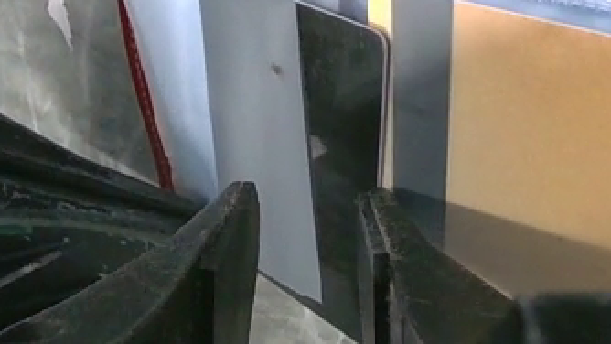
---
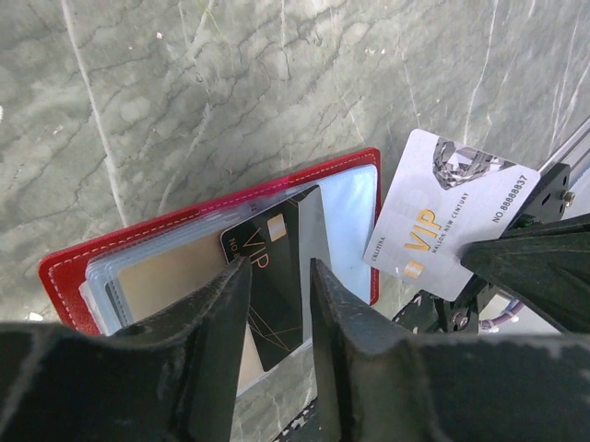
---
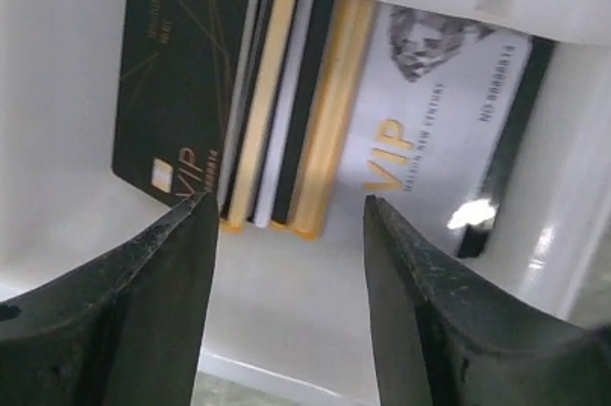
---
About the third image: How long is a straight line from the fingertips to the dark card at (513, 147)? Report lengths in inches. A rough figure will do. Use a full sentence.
The distance from the fingertips to the dark card at (513, 147) is 3 inches.

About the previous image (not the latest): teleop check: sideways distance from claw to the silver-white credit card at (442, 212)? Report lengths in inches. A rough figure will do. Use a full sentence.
In the left-right direction, the silver-white credit card at (442, 212) is displaced from the claw by 3 inches to the right.

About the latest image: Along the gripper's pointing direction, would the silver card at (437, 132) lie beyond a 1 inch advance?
yes

